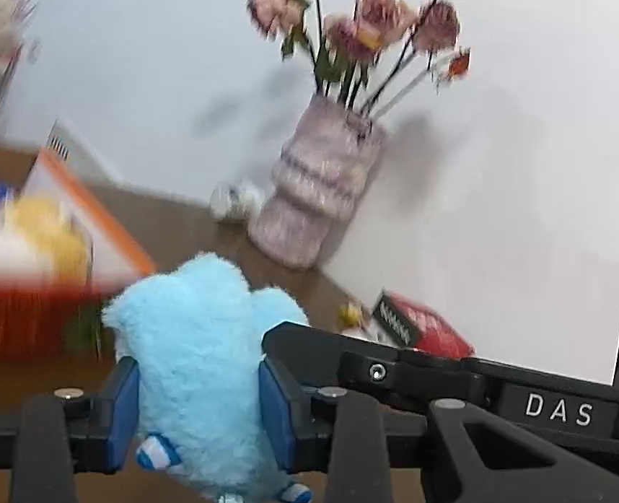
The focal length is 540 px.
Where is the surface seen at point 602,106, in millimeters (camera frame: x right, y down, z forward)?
(394, -181, 616)

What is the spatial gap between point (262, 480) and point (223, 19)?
1.071m

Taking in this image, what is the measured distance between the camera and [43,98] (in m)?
1.502

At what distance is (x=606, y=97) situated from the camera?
0.613 meters

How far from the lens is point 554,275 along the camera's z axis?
650 millimetres

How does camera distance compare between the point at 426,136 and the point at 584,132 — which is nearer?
the point at 584,132

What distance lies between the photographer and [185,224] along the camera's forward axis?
2.348 ft

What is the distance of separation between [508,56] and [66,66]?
128.8 centimetres

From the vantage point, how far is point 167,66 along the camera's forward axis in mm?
1143

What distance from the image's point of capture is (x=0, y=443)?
0.080 metres

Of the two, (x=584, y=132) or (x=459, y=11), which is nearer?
(x=584, y=132)

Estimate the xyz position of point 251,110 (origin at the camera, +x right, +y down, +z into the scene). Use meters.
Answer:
(-0.104, -0.263, 0.980)

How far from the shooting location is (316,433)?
101 millimetres

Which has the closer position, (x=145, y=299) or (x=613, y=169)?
(x=145, y=299)

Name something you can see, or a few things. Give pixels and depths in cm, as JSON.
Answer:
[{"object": "small red packet", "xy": [423, 324], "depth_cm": 64.6}, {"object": "fluffy light-blue plush toy", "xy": [199, 378], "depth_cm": 13.9}]

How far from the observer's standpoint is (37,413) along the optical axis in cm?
8.4

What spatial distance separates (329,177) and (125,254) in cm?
40.9

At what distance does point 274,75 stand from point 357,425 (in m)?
0.932
